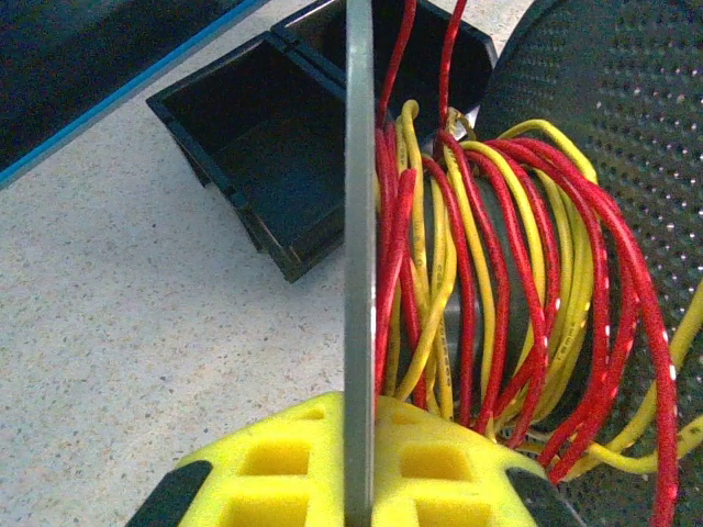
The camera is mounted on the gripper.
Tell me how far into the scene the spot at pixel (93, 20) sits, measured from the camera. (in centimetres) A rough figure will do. 42
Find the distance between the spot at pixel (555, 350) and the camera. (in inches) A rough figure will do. 4
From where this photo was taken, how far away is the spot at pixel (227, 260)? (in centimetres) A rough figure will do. 35
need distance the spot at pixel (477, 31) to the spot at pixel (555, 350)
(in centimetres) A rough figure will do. 32
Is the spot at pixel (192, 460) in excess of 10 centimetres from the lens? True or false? False.
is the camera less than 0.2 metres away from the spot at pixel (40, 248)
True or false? False.
